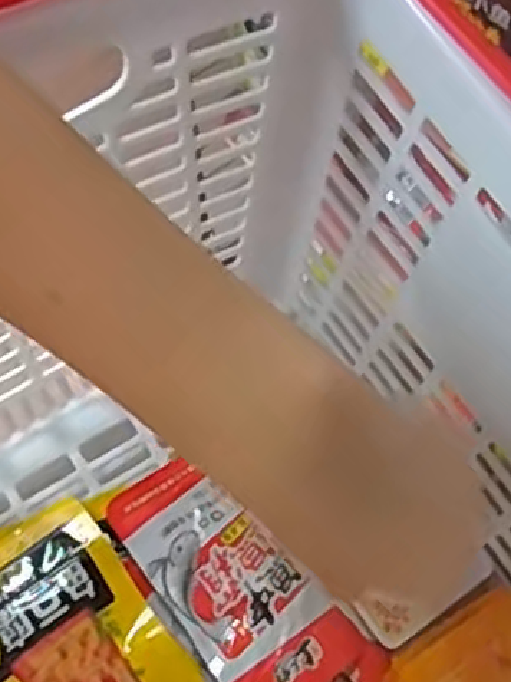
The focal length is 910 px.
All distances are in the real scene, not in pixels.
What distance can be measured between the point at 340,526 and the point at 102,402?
0.240 meters

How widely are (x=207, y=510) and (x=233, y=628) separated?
59 mm

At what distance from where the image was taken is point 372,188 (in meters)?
0.379

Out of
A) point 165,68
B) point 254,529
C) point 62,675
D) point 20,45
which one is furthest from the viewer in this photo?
point 254,529

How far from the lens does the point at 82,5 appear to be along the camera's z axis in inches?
11.84

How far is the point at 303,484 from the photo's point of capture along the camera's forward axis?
255mm

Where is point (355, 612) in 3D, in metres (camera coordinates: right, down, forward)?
(0.046, 0.125, 0.420)

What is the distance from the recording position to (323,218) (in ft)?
1.379

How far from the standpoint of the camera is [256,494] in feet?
0.843

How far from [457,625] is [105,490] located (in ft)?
0.588

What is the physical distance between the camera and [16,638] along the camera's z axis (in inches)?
16.10

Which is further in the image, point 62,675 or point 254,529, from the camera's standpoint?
point 254,529

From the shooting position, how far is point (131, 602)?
1.391 ft

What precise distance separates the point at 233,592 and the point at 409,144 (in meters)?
0.221

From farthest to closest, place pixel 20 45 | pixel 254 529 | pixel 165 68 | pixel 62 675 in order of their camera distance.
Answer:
pixel 254 529 > pixel 62 675 > pixel 165 68 > pixel 20 45

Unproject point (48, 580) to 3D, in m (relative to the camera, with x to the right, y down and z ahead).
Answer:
(-0.094, 0.109, 0.423)

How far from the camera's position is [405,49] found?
1.067ft

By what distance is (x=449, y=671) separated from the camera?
403 mm

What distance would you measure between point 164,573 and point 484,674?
15.2cm

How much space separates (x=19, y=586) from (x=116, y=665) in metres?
0.058

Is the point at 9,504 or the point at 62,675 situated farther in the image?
the point at 9,504

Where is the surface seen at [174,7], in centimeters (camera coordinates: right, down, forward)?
(-2.8, -11.7, 31.6)

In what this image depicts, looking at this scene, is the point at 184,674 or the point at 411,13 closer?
the point at 411,13
